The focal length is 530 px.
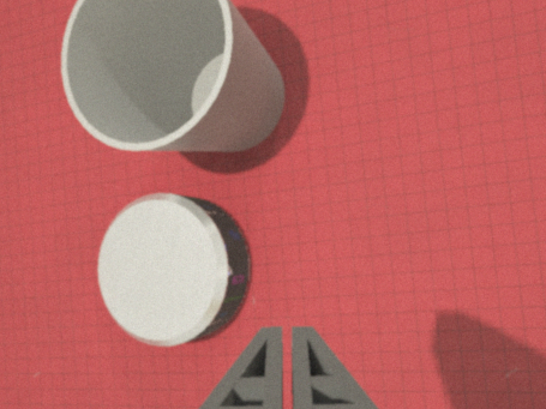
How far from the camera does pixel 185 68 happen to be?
1.035 ft

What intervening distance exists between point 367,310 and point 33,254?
238mm

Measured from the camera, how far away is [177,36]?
29.5cm

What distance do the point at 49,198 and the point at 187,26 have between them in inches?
6.39

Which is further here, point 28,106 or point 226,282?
point 28,106

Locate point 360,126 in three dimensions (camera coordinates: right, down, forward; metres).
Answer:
(0.048, -0.043, 0.288)

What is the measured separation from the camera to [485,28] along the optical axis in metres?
0.265

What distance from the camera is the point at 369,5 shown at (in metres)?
0.290

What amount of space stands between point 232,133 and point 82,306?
0.174m

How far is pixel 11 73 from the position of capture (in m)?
0.392

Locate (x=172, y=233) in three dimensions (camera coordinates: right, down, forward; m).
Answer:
(-0.054, 0.016, 0.290)

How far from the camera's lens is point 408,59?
28.0 cm

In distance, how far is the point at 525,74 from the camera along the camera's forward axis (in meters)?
0.256

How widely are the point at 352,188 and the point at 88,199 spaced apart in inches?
7.11

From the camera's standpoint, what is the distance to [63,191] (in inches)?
14.48
